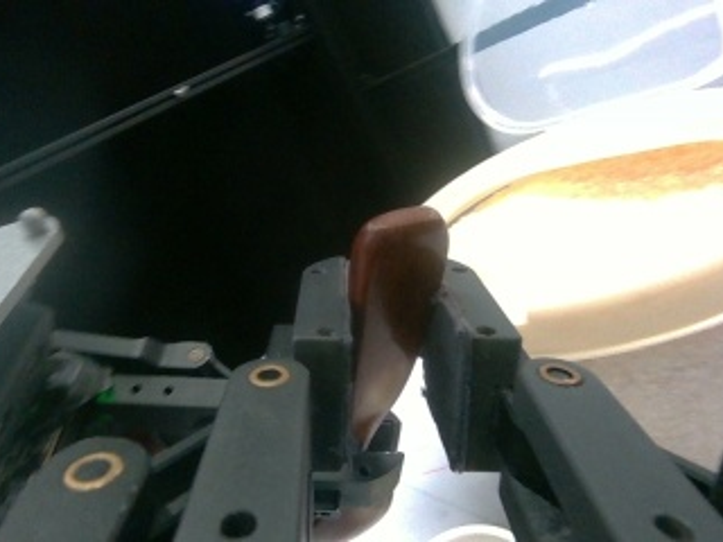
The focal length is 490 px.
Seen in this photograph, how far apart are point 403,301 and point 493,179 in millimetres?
236

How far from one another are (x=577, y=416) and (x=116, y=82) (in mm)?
1248

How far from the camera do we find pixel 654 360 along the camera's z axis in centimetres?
17.7

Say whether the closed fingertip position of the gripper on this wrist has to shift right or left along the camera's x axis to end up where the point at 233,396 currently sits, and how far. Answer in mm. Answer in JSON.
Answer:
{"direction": "left", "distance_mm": 21}

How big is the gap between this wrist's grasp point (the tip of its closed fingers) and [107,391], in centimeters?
9.7

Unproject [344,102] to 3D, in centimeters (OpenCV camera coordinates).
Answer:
(-5.1, -49.8, 145.1)

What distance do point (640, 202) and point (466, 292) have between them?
0.207 meters

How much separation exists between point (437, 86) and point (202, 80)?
67.2 cm

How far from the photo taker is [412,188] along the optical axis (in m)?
1.552

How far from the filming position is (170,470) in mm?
61

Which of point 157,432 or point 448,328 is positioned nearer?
point 448,328

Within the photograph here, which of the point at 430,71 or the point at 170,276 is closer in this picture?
the point at 170,276

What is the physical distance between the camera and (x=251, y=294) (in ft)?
4.330

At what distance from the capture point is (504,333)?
7.7 centimetres

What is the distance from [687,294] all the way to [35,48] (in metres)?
1.212

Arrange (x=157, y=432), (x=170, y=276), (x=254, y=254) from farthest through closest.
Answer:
(x=254, y=254), (x=170, y=276), (x=157, y=432)

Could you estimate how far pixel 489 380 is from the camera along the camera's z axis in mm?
77

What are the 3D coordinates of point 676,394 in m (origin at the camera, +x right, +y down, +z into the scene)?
(0.115, 0.045, 0.183)

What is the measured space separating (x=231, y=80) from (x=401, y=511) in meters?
1.214

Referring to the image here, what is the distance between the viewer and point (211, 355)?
161 mm

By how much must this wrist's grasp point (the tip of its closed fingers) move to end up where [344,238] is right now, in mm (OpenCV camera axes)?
(-58, -108, 1412)

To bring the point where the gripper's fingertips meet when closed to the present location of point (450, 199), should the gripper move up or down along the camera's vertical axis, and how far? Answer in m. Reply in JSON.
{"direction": "up", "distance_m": 0.050}

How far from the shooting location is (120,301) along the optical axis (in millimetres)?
1091

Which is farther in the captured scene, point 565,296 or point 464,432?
point 565,296

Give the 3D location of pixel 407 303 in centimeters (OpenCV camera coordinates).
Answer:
(0.8, 0.6, 9.1)

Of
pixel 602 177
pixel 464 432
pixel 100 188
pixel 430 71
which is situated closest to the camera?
pixel 464 432

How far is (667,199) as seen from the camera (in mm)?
246
